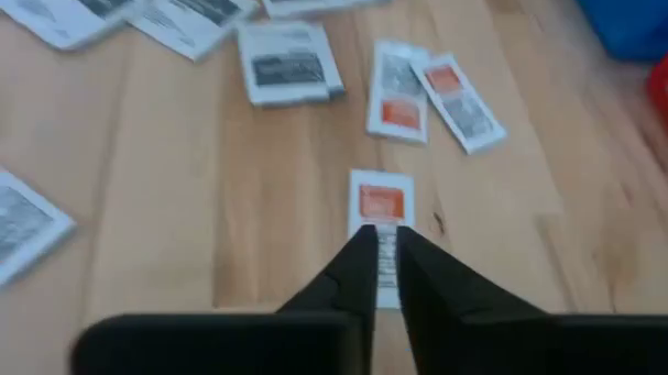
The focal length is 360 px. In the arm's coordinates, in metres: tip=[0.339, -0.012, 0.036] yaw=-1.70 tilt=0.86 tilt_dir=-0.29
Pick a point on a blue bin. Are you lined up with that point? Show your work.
Blue bin: at (642, 11)
Going straight down, the gripper lands at: (356, 274)
Offset right in the picture ≈ 0.177 m
Offset up in the picture ≈ 0.162 m
Picture right, in the arm's axes = (cos(yaw), sin(yaw)) = (cos(-1.70), sin(-1.70)) = (-0.129, -0.992)
Picture up, in the arm's axes = (-sin(yaw), cos(yaw)) = (0.992, -0.129)
Move = offset right * picture right + offset up * picture up = 0.177 * (-0.129, -0.992) + 0.162 * (0.992, -0.129) = (0.138, -0.196) m
Target = tip + move = (0.339, -0.012) + (0.138, -0.196) = (0.477, -0.208) m
Length of the move = sqrt(0.138^2 + (-0.196)^2) = 0.240 m
Lined up (within 0.02 m)? 0.240 >= 0.02, so no
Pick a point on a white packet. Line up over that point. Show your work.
White packet: at (466, 112)
Going straight down, the gripper lands at: (356, 274)
Offset right in the picture ≈ 0.064 m
Offset up in the picture ≈ 0.093 m
Picture right, in the arm's axes = (cos(yaw), sin(yaw)) = (cos(-1.70), sin(-1.70)) = (-0.129, -0.992)
Picture up, in the arm's axes = (-sin(yaw), cos(yaw)) = (0.992, -0.129)
Move = offset right * picture right + offset up * picture up = 0.064 * (-0.129, -0.992) + 0.093 * (0.992, -0.129) = (0.084, -0.075) m
Target = tip + move = (0.339, -0.012) + (0.084, -0.075) = (0.423, -0.087) m
Length of the move = sqrt(0.084^2 + (-0.075)^2) = 0.113 m
Lined up to begin with (within 0.02 m)? 0.113 >= 0.02, so no
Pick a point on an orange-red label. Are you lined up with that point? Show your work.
Orange-red label: at (400, 110)
Going straight down, the gripper lands at: (356, 274)
Offset right in the picture ≈ 0.025 m
Offset up in the picture ≈ 0.089 m
Picture right, in the arm's axes = (cos(yaw), sin(yaw)) = (cos(-1.70), sin(-1.70)) = (-0.129, -0.992)
Picture up, in the arm's axes = (-sin(yaw), cos(yaw)) = (0.992, -0.129)
Move = offset right * picture right + offset up * picture up = 0.025 * (-0.129, -0.992) + 0.089 * (0.992, -0.129) = (0.085, -0.036) m
Target = tip + move = (0.339, -0.012) + (0.085, -0.036) = (0.424, -0.048) m
Length of the move = sqrt(0.085^2 + (-0.036)^2) = 0.092 m
Lined up (within 0.02 m)? 0.092 >= 0.02, so no
